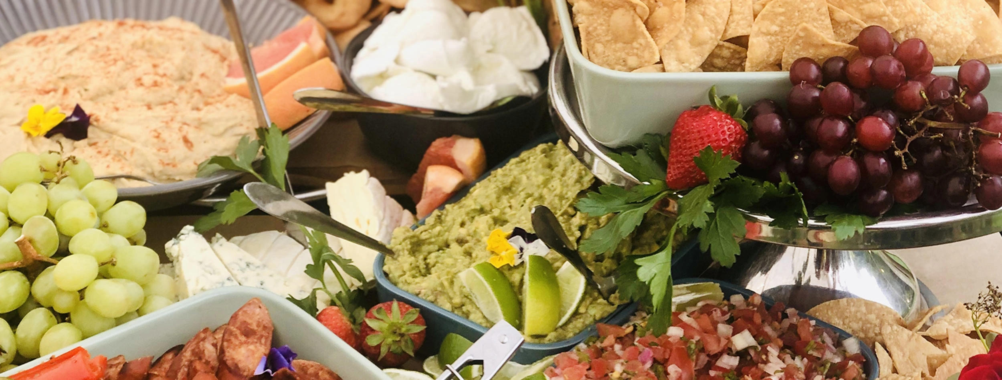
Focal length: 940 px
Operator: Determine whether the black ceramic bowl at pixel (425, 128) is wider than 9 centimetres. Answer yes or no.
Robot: yes
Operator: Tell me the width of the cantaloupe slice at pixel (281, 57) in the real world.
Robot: 3.4 centimetres
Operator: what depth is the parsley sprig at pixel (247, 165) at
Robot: 66.4 centimetres
